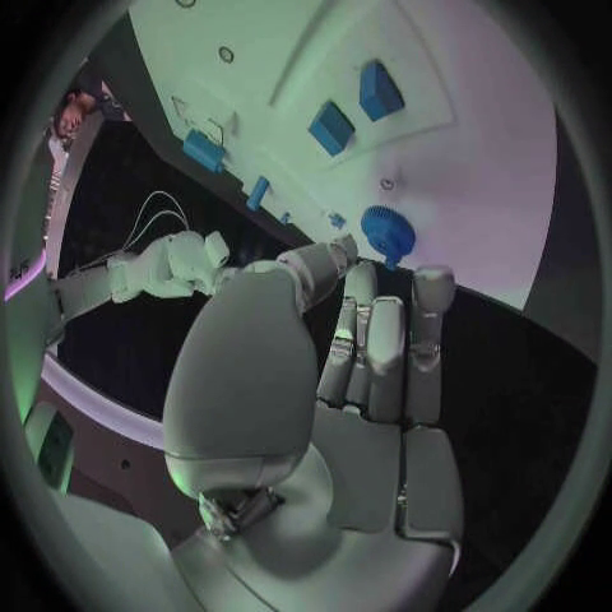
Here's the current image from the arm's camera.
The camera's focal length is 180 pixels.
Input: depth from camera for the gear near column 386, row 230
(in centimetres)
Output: That's 14.7 cm.
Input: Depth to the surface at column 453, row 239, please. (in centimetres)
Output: About 11.1 cm.
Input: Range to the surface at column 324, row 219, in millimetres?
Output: The surface at column 324, row 219 sits about 243 mm away.
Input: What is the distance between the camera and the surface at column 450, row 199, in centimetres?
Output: I'd say 8.4 cm.
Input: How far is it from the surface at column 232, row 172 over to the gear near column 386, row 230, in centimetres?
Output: About 27.6 cm.
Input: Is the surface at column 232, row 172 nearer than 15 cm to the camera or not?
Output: No.
